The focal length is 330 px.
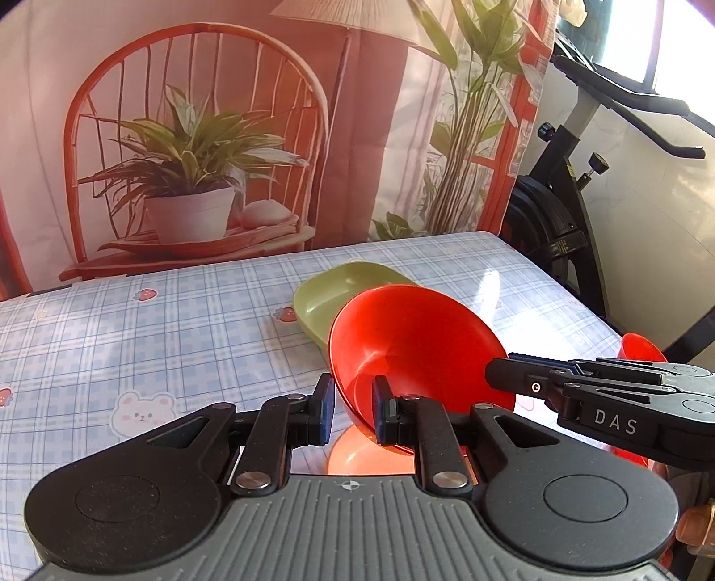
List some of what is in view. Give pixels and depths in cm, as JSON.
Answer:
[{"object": "table", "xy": [156, 322], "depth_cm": 33.0}, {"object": "green square plate", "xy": [330, 290], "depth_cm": 38.8}]

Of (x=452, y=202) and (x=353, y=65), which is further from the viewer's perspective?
(x=452, y=202)

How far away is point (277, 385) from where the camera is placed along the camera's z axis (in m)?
0.298

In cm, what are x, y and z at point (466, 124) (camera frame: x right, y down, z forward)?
(22.9, -35.2, 57.2)

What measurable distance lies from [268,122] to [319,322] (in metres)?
0.309

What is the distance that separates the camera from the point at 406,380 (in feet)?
0.675

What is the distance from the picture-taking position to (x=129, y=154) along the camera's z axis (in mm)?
359

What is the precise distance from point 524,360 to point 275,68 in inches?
18.22

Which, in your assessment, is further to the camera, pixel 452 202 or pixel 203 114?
pixel 452 202

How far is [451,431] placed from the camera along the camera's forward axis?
79 millimetres

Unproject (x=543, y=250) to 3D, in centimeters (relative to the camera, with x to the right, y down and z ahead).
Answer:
(50.9, -13.6, 77.9)

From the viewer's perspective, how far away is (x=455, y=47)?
0.449m

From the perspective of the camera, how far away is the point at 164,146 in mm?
380

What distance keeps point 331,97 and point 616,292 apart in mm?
1024

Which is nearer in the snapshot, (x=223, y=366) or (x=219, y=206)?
(x=223, y=366)

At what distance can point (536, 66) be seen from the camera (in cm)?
52.7

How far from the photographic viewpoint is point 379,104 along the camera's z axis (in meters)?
0.485

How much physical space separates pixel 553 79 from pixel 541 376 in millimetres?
1245
